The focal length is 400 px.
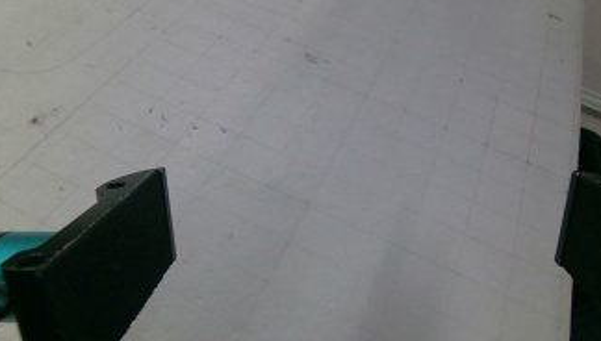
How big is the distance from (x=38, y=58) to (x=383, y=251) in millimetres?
207

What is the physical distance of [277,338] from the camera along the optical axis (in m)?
0.152

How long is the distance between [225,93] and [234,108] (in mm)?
12

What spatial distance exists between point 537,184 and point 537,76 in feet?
0.292

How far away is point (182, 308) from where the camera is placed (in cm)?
15.6

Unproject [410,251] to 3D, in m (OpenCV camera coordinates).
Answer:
(0.049, 0.036, 0.176)

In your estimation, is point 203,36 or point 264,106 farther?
point 203,36

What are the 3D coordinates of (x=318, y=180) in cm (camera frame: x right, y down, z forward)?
(0.9, 0.5, 19.3)

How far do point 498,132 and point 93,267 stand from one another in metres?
0.213

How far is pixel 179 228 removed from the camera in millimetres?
174

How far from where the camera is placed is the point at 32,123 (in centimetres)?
19.9

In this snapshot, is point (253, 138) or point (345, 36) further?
point (345, 36)

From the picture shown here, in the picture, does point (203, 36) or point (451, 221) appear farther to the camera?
point (203, 36)

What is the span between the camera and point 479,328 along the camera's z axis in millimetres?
159

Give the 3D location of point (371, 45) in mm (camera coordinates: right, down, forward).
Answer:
(46, -80, 254)

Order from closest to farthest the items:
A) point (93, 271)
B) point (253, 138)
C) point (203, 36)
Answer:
point (93, 271), point (253, 138), point (203, 36)

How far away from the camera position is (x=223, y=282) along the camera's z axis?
16.3cm

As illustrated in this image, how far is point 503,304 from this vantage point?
0.166m

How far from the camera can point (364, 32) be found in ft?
0.854

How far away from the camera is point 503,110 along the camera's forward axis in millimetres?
231

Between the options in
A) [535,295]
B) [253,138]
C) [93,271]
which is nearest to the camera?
[93,271]

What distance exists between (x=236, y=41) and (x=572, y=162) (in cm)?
20.5

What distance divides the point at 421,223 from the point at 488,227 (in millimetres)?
33
